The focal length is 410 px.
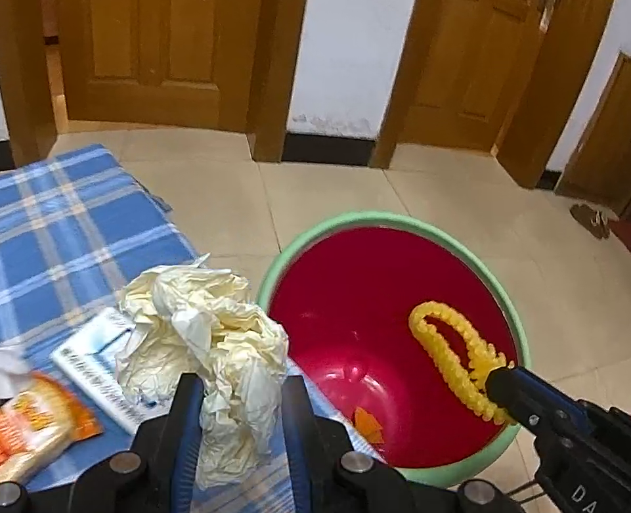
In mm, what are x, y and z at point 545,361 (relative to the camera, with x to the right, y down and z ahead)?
(713, 297, 1055)

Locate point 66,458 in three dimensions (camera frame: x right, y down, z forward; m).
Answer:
(-0.128, 0.107, 0.163)

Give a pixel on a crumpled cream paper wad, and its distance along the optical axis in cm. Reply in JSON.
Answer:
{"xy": [206, 348], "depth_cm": 10.4}

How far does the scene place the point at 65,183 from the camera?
0.324m

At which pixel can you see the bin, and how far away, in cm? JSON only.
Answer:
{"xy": [383, 374], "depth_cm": 53.0}

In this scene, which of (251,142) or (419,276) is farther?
(251,142)

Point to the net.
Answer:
(456, 355)

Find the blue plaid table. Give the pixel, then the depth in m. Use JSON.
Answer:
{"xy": [2, 256], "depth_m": 0.246}

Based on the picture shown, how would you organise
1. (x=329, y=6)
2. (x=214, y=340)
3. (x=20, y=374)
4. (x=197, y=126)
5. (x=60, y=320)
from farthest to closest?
(x=197, y=126) > (x=329, y=6) > (x=60, y=320) > (x=20, y=374) > (x=214, y=340)

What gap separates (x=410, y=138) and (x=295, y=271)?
161.2 centimetres

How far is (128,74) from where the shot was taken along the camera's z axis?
1.332 m

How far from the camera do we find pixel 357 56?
4.017ft

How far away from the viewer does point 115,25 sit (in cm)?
119.0

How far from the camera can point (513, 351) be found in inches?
12.81

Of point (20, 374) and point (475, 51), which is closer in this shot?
point (20, 374)

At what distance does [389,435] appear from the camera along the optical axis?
0.482m

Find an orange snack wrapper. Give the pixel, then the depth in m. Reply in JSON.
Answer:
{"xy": [16, 433], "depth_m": 0.146}

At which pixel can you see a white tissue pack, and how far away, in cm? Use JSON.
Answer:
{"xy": [101, 368], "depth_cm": 19.0}

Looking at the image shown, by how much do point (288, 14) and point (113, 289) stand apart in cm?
111.1

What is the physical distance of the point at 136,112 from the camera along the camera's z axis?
1.431m

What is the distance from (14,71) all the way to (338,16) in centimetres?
103.4

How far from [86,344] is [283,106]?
4.018ft

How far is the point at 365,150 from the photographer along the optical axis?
4.919 feet
